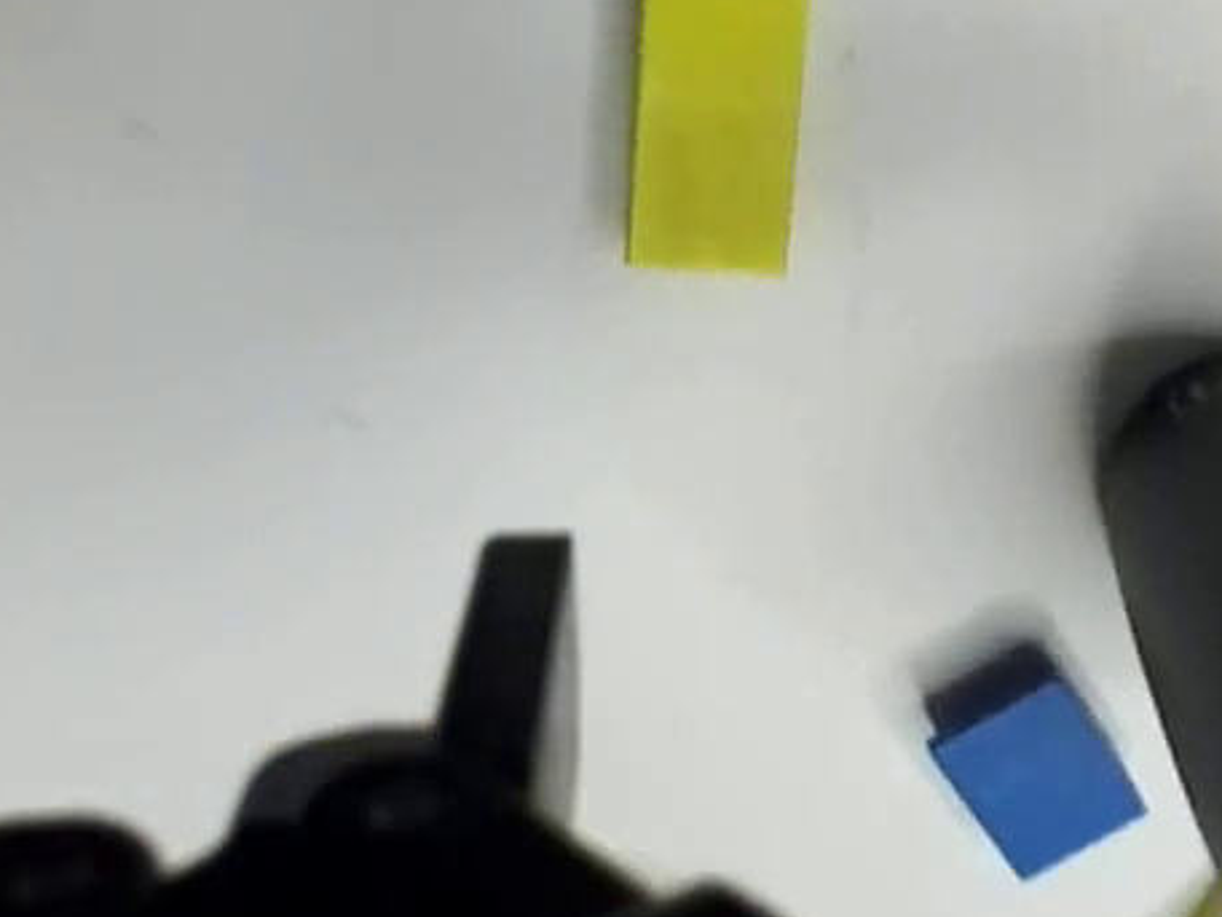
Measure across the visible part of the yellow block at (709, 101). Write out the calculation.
Actual span ≈ 2.9 cm
Endpoints: (636, 97), (799, 108)
Apparent span = √((799 - 636)² + (108 - 97)²) = 163 px
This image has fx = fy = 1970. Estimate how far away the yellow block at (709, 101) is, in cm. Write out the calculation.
Depth = focal length · actual span / apparent span = 1970 · 2.9 / 163 = 35.0 cm
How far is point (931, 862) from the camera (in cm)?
41.3
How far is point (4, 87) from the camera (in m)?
0.353
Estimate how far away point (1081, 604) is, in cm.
39.3
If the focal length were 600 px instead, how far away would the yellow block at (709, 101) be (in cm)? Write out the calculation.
Depth = focal length · actual span / apparent span = 600 · 2.9 / 163 = 10.7 cm
